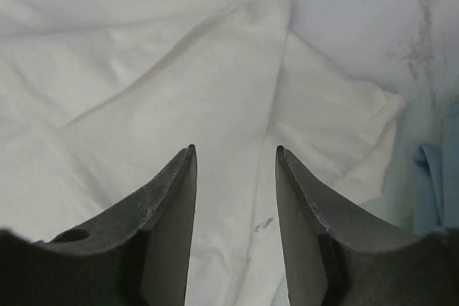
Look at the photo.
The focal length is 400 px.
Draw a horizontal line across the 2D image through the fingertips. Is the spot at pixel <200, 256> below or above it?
Below

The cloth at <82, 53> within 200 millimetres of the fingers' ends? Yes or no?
Yes

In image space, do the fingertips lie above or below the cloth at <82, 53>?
Below

